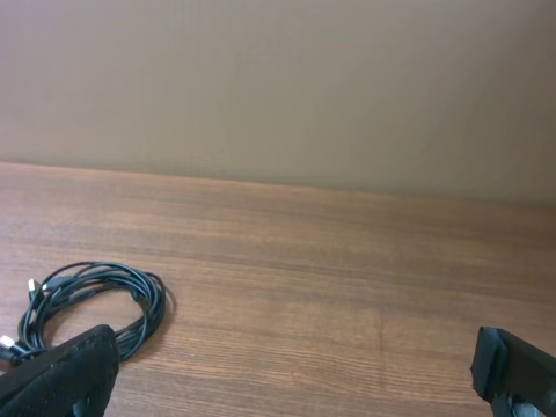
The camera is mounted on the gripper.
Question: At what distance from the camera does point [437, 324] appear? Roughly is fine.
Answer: approx. 36 centimeters

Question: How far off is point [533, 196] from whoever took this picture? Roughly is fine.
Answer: approx. 61 centimeters

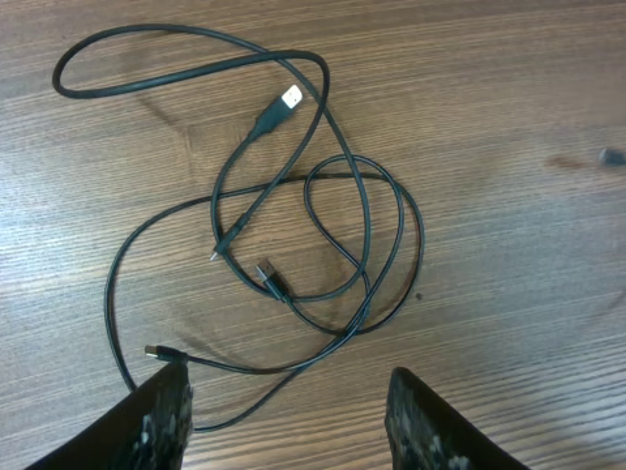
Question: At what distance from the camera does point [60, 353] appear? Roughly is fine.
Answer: approx. 29 centimeters

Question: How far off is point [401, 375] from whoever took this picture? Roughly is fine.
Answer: approx. 9 centimeters

